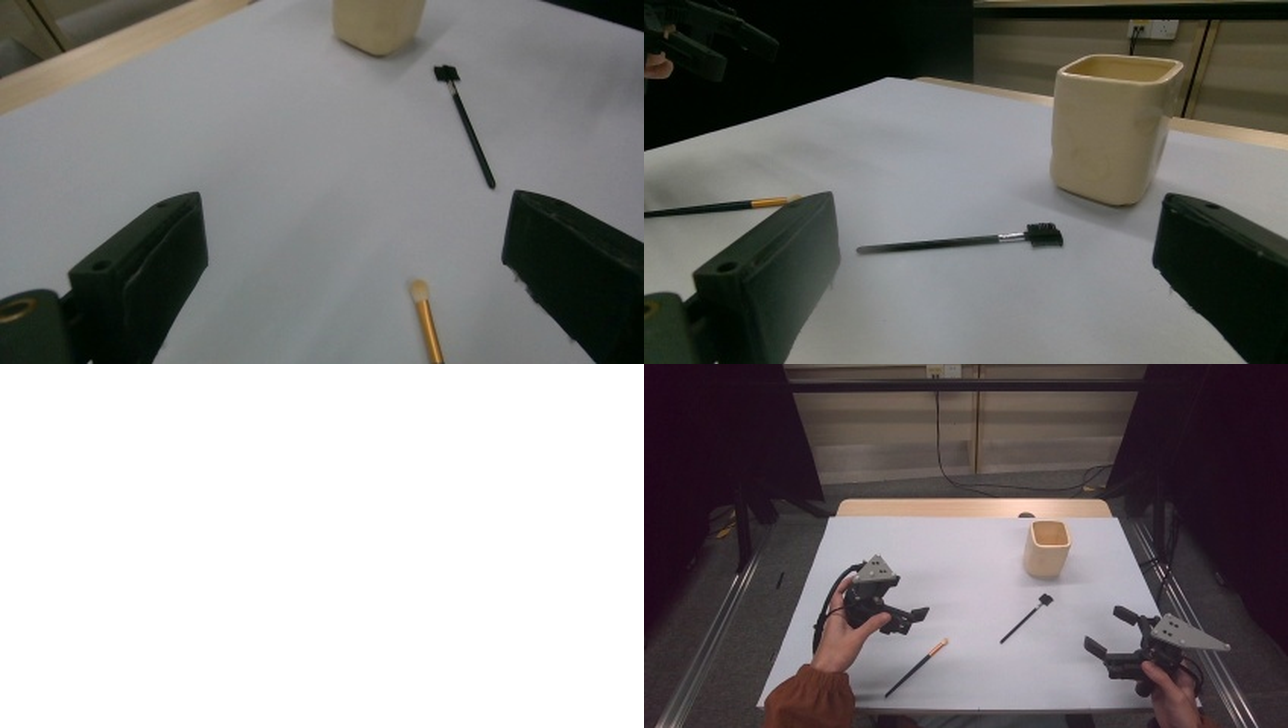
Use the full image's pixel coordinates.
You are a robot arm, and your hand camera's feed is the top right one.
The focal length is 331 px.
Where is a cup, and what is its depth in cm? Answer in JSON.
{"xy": [1113, 127], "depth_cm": 24.5}
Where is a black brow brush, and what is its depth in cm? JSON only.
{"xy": [958, 242], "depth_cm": 26.2}
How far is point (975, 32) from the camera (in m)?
1.782
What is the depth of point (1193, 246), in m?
0.082
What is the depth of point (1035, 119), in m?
0.471
